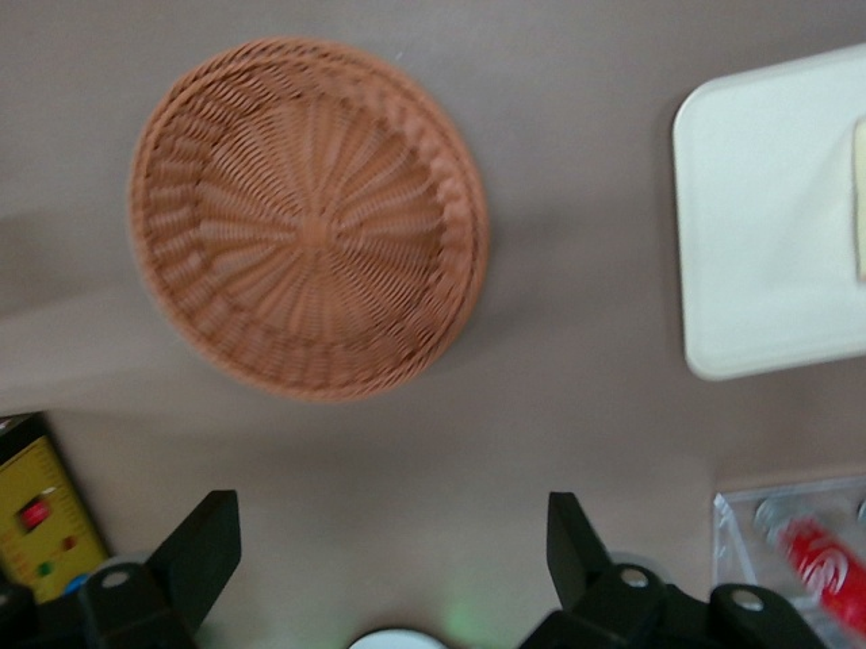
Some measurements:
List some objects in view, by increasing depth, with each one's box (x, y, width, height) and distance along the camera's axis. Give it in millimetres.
- white plastic tray: [674, 46, 192, 334], 442 mm
- brown wicker basket: [130, 38, 358, 362], 467 mm
- red bottle: [755, 499, 111, 136], 489 mm
- yellow black box: [0, 414, 110, 189], 555 mm
- clear plastic container: [713, 477, 153, 172], 588 mm

